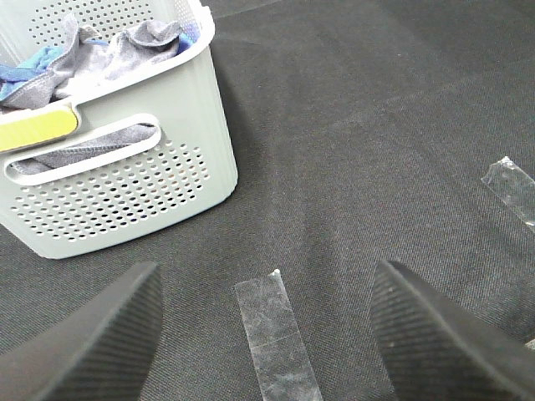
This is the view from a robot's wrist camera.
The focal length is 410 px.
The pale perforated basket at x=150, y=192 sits 393 mm from the camera.
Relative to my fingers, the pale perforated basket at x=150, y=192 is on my left.
